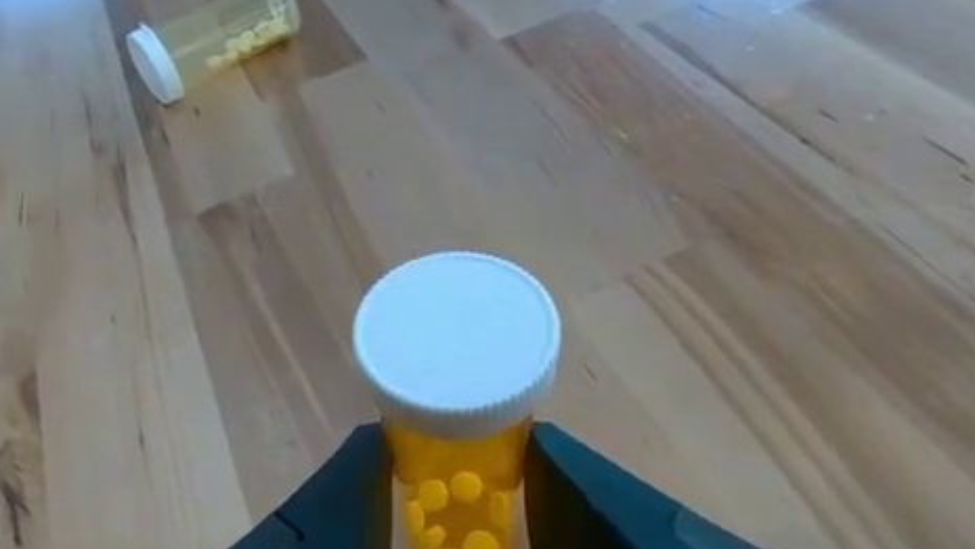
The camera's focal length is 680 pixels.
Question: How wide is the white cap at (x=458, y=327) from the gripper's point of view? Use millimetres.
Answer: 26 mm

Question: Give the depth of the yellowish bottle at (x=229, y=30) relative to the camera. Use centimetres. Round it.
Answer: 26 cm

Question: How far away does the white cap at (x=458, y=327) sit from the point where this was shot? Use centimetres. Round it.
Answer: 9 cm

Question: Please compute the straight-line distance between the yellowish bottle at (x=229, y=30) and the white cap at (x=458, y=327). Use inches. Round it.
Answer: 9 in

